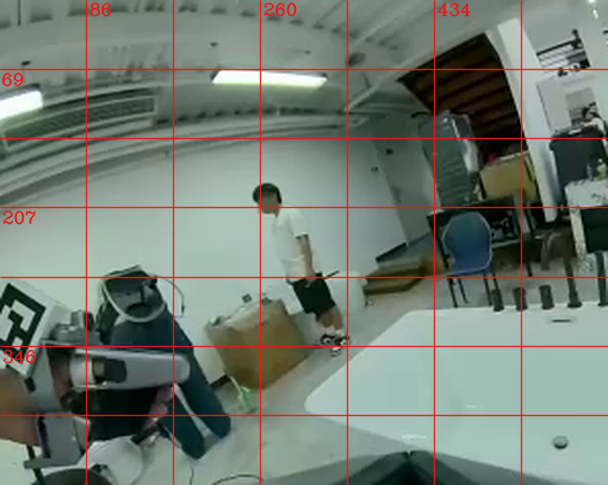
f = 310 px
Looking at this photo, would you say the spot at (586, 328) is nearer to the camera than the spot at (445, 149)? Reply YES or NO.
YES
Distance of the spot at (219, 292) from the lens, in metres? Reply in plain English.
About 3.52 meters.
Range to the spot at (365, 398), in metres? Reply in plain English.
About 1.06 meters from the camera.
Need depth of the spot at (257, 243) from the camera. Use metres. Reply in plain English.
Roughly 3.89 meters from the viewpoint.
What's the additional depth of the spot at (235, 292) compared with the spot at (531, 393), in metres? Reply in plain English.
Around 2.76 meters deeper.
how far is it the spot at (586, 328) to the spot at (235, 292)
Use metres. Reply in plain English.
Straight line: 3.38 meters.
